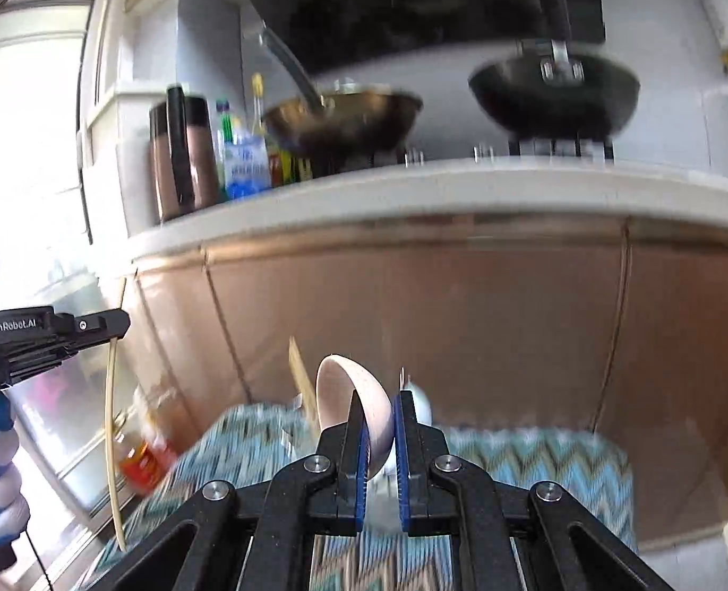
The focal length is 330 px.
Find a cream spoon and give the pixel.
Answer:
[377, 409]

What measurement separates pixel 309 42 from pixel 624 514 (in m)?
1.183

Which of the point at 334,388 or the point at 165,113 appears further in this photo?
the point at 165,113

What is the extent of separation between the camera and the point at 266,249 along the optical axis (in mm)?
427

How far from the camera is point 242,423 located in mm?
501

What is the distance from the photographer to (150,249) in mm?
527

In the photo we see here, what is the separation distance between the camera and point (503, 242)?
12.30 inches

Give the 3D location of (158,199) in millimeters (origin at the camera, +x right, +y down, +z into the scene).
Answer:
(-419, -201, 552)

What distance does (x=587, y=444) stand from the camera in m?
0.313

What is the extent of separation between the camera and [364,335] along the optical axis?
0.420 meters

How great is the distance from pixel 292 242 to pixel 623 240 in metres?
0.388

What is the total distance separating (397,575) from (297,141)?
695 mm

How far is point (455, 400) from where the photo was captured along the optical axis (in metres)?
0.406

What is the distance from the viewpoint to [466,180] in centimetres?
29.7

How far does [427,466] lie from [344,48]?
101.0cm

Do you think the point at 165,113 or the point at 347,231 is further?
the point at 165,113

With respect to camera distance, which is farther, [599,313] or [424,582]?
[599,313]

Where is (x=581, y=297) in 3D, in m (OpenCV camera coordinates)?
(0.235, -0.001, 0.299)
